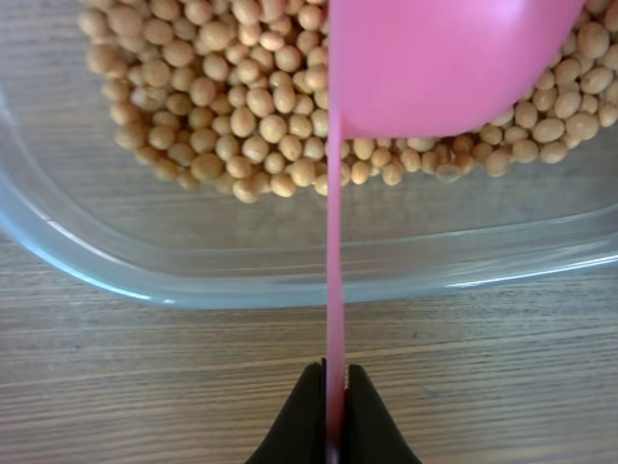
**Question:** Can you tell how far point (202,302) is from the camera? [cm] Answer in JSON.
**Answer:** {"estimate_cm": 19.0}

**Question:** Can you tell how far point (516,183) is from the camera? [cm] Answer in JSON.
**Answer:** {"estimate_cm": 16.1}

**Question:** Can you tell how far point (234,248) is from the camera? [cm] Answer in JSON.
**Answer:** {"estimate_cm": 17.6}

**Question:** Can you tell how far point (377,428) is from the camera? [cm] Answer in JSON.
**Answer:** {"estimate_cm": 6.4}

**Question:** Can you tell how far point (440,192) is from the camera? [cm] Answer in JSON.
**Answer:** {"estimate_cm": 16.2}

**Question:** Can you tell how far point (452,232) is from the camera? [cm] Answer in JSON.
**Answer:** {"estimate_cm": 17.2}

**Question:** How far is point (574,228) from me, looking through this camera? [cm] Answer in JSON.
**Answer:** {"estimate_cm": 17.3}

